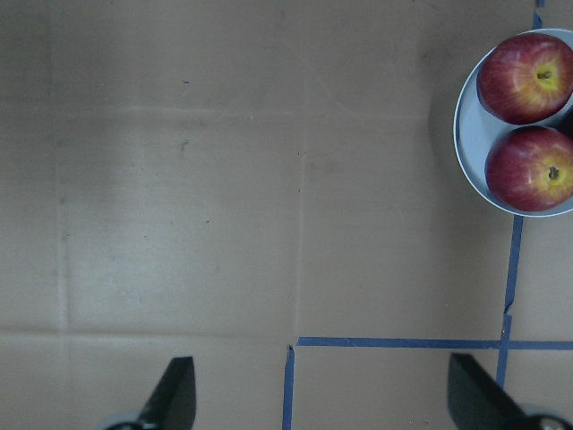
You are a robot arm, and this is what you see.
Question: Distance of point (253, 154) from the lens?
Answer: about 42 cm

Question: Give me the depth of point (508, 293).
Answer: about 45 cm

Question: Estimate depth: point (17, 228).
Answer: about 43 cm

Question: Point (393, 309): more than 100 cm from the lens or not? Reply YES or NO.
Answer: NO

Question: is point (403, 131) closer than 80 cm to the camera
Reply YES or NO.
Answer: YES

